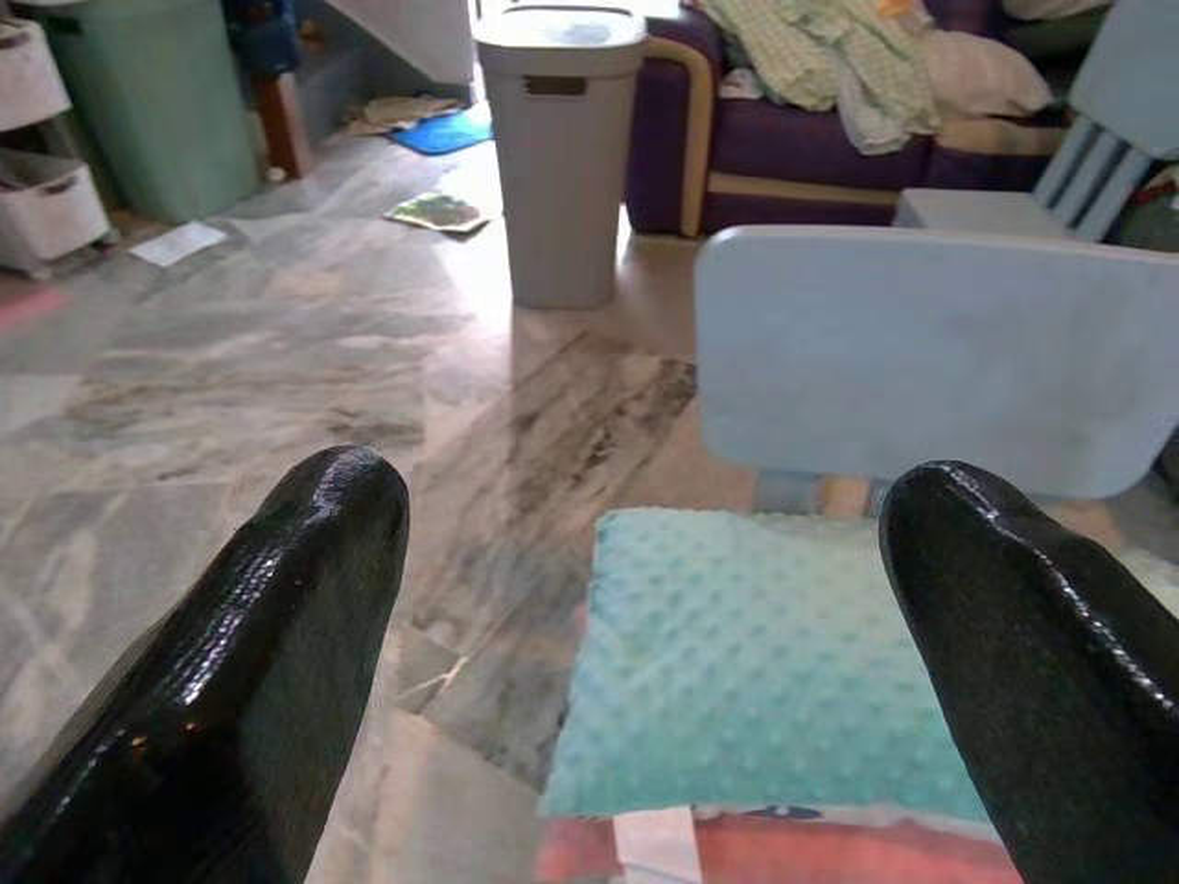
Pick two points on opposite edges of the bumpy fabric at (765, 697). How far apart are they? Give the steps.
Actual size ≈ 20.4 cm
Endpoints: (764, 802), (769, 516)
Size in pixels = √((769 - 764)² + (802 - 516)²) = 286 px
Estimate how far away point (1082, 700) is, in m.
0.066
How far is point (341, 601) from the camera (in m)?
0.079
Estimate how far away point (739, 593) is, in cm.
51.5
